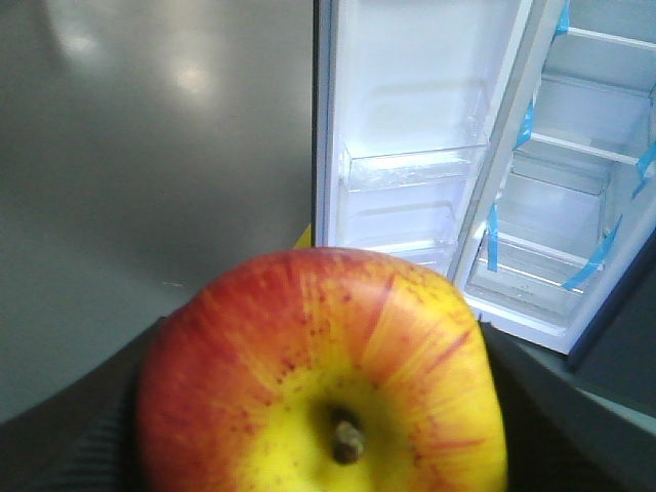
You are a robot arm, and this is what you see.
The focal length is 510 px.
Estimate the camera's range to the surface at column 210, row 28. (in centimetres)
305.3
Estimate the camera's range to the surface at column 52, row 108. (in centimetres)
241.5
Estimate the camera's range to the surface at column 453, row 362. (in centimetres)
8.9
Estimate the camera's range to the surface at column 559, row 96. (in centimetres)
146.3
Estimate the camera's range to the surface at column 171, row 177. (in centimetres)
206.1
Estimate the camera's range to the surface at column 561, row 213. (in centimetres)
160.2
